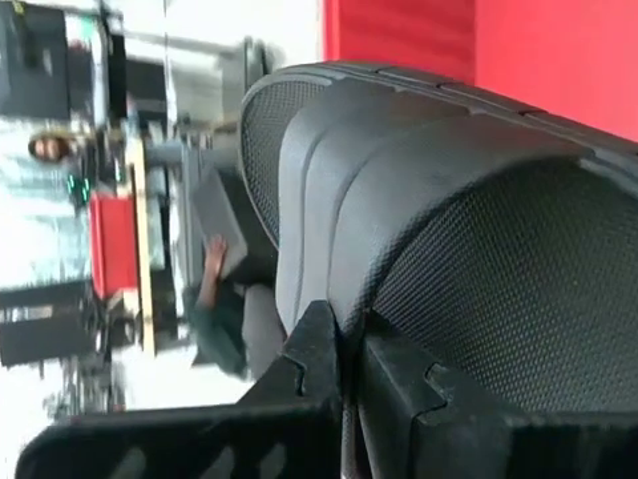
The camera's distance to the broad textured strap @ 336,313 comes out to 98 mm.
Straight-line distance, the surface at 3,153 to the broad textured strap @ 336,313: 3366 mm.
The z-distance from the camera to the surface at 140,170 is 2563 mm.
Along the camera's viewing axis, the surface at 148,140 is 2691 mm out.
Between the surface at 425,277 and the surface at 519,93, the one that comes first in depth is the surface at 425,277.
The segment joining the surface at 552,378 and the surface at 140,170 has a length of 2730 mm.
